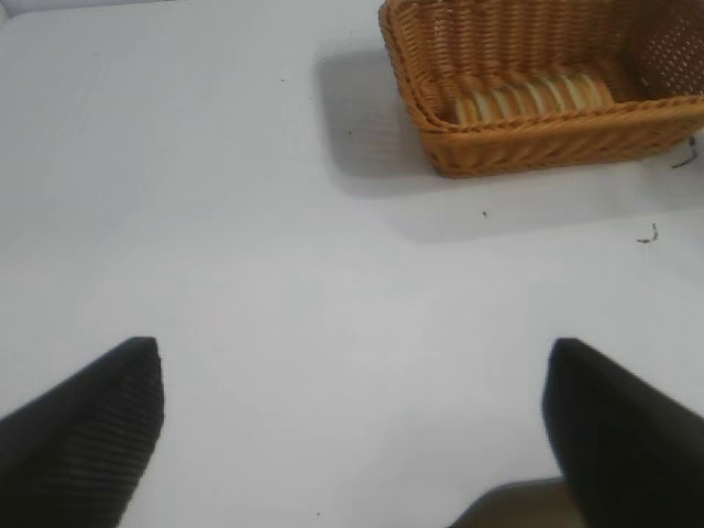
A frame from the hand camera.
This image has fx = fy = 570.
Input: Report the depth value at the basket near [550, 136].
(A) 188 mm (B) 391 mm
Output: (B) 391 mm
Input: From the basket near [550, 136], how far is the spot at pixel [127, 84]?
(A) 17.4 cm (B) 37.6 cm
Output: (B) 37.6 cm
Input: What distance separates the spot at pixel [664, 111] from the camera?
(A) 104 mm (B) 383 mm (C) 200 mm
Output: (B) 383 mm
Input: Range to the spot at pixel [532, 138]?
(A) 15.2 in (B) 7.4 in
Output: (A) 15.2 in
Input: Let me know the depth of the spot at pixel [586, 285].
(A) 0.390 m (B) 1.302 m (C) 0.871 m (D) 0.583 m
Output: (A) 0.390 m
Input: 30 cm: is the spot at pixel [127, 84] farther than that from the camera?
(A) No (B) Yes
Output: (B) Yes
